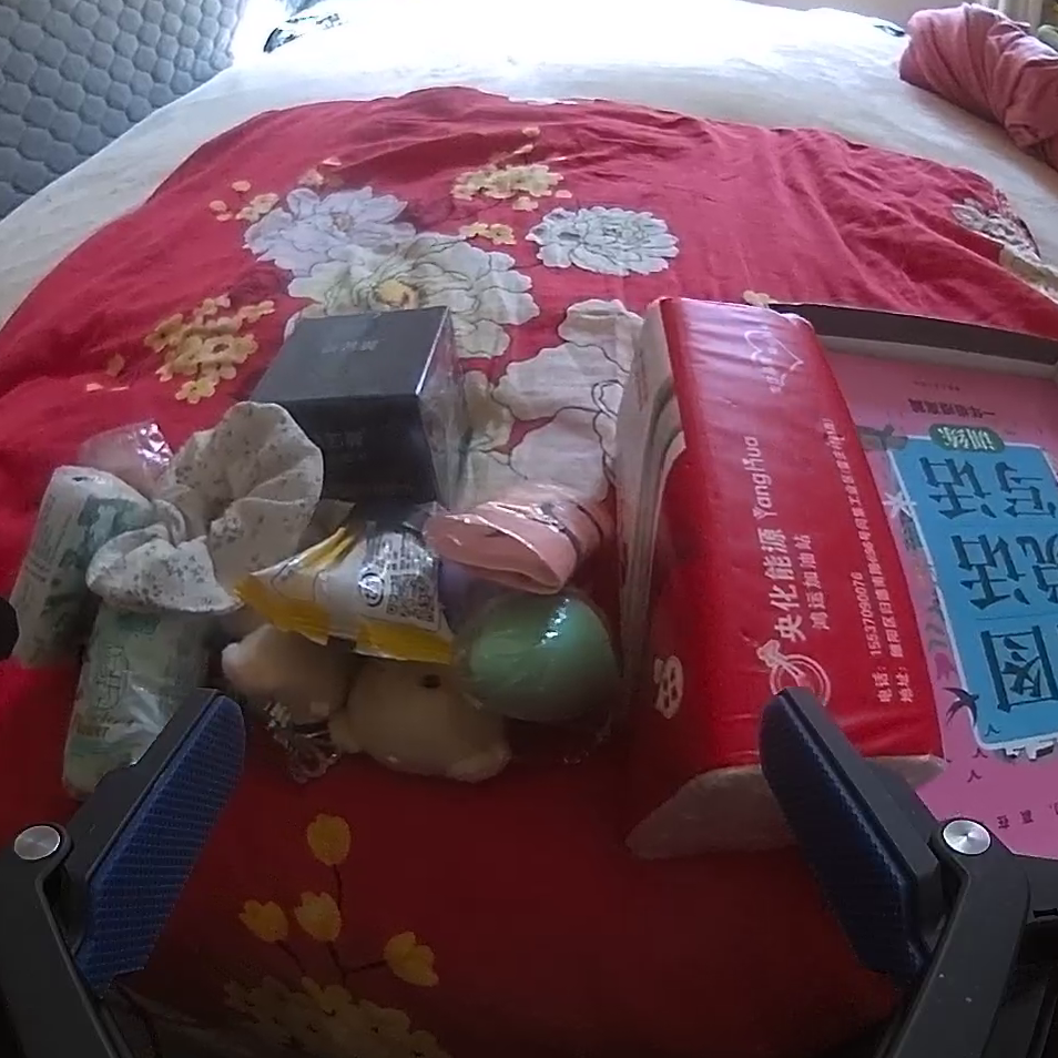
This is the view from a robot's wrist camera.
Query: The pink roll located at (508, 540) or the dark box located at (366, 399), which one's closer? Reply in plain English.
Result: The pink roll is closer.
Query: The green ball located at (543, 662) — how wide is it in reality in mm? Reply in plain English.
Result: Something like 48 millimetres.
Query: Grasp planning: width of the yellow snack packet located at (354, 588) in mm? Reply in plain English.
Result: Something like 59 millimetres.
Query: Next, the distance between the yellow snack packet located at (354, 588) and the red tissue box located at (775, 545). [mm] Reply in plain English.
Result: Roughly 122 millimetres in a straight line.
